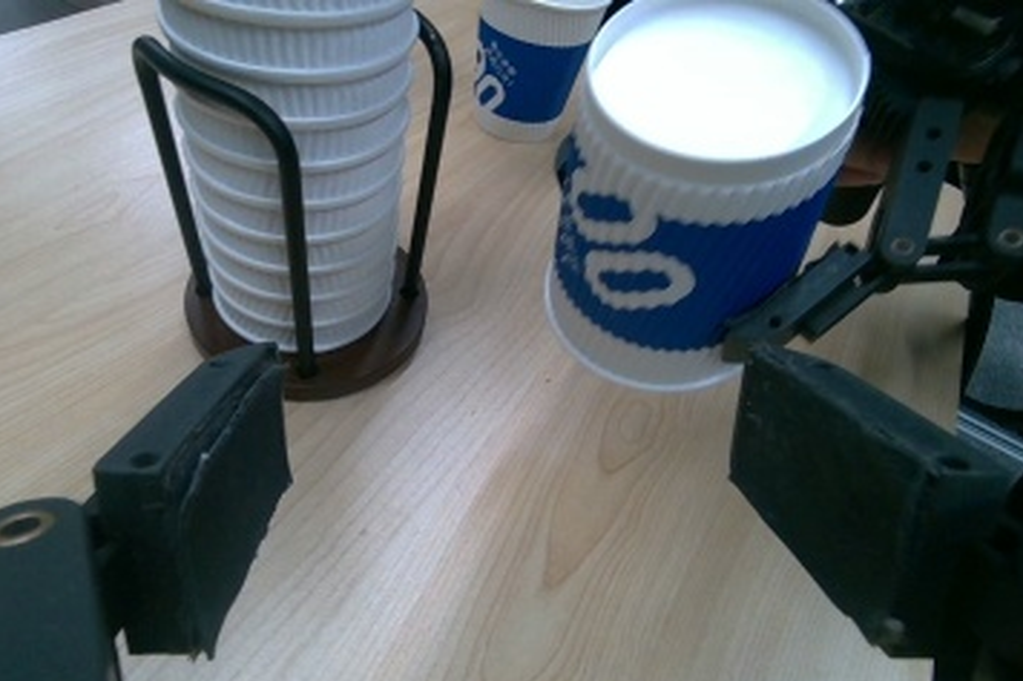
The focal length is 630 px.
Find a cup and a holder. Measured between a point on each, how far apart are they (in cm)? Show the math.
Cup: at (719, 107), depth ≈ 13.2 cm
Holder: at (326, 374), depth ≈ 25.6 cm
Gap across the image ≈ 12.4 cm
Depth gap = 25.6 − 13.2 = 12.4 cm
Total distance = √(gap across the image² + depth gap²) = √(12.4² + 12.4²) = 17.5 cm
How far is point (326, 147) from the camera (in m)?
0.191
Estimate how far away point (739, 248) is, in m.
0.141
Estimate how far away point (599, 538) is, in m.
0.237
